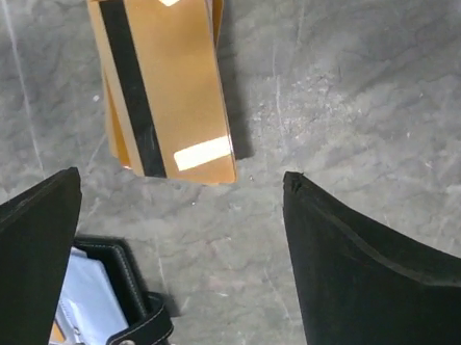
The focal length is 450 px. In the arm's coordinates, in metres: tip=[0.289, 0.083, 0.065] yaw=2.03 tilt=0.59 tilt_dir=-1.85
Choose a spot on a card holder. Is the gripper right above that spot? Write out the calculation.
Card holder: at (143, 340)
Where the gripper would land: (243, 107)
Offset right in the picture ≈ -0.046 m
Offset up in the picture ≈ -0.151 m
Picture right, in the arm's axes = (cos(yaw), sin(yaw)) = (cos(2.03), sin(2.03)) = (-0.443, 0.896)
Picture up, in the arm's axes = (-sin(yaw), cos(yaw)) = (-0.896, -0.443)
Move = offset right * picture right + offset up * picture up = -0.046 * (-0.443, 0.896) + (-0.151) * (-0.896, -0.443) = (0.156, 0.026) m
Target = tip + move = (0.289, 0.083) + (0.156, 0.026) = (0.445, 0.109) m
Distance to move = sqrt(0.156^2 + 0.026^2) = 0.158 m
Lined up (within 0.02 m)? 0.158 >= 0.02, so no
